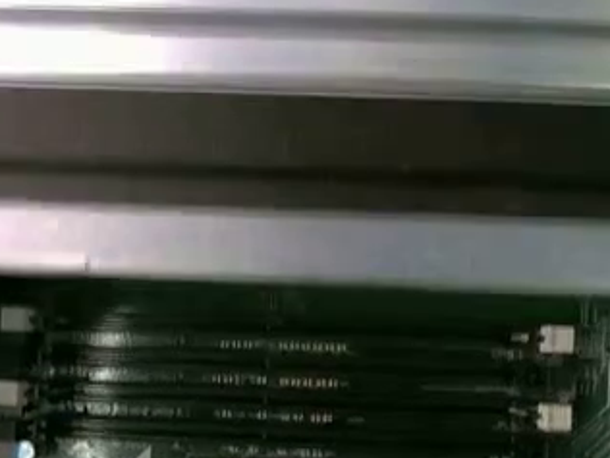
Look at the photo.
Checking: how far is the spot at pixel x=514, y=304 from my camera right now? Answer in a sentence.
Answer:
From the lens, the spot at pixel x=514, y=304 is about 21.5 centimetres away.
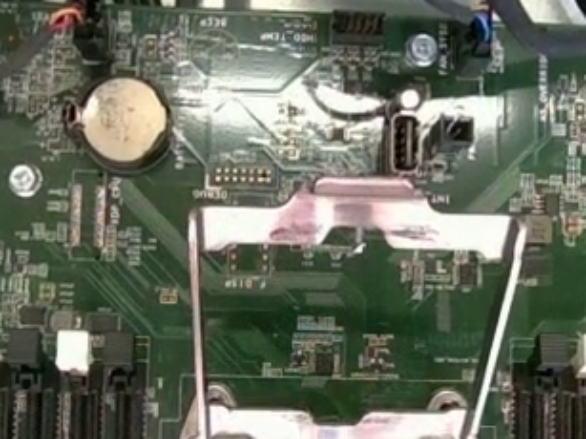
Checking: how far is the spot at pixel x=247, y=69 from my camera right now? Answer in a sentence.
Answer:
From the lens, the spot at pixel x=247, y=69 is about 19.0 centimetres away.
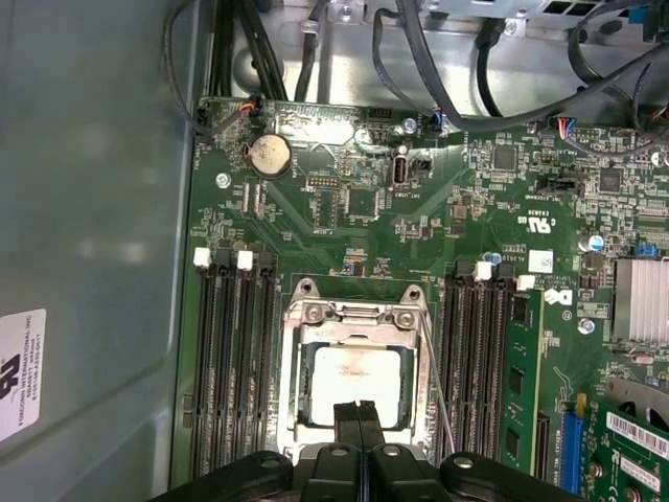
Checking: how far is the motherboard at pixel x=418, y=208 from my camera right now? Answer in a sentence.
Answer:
From the lens, the motherboard at pixel x=418, y=208 is about 21.6 centimetres away.
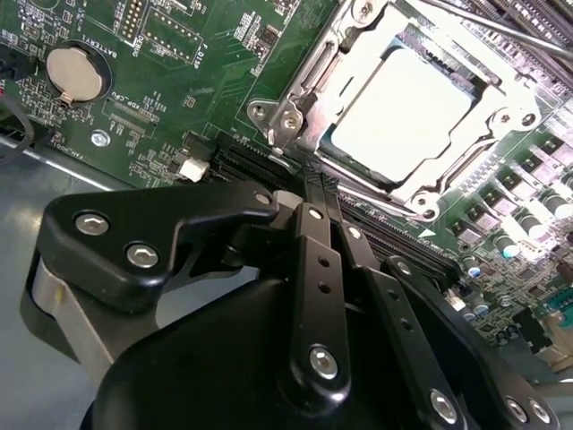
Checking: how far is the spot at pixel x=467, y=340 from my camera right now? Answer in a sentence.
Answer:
From the lens, the spot at pixel x=467, y=340 is about 9.0 centimetres away.
